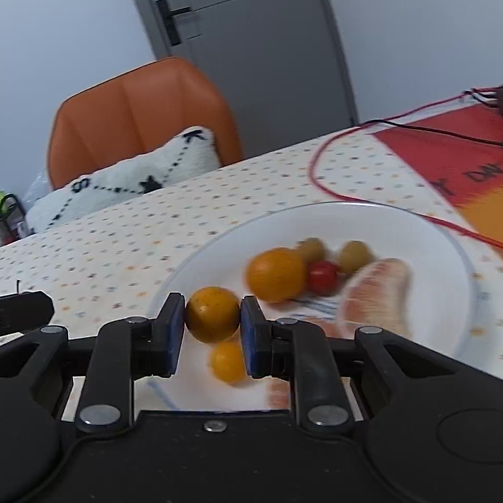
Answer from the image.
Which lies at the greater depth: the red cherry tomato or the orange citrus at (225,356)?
The red cherry tomato sits farther back.

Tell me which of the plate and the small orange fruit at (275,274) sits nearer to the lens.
Going with the plate.

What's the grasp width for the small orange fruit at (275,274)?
About 4.2 centimetres, judging by the image.

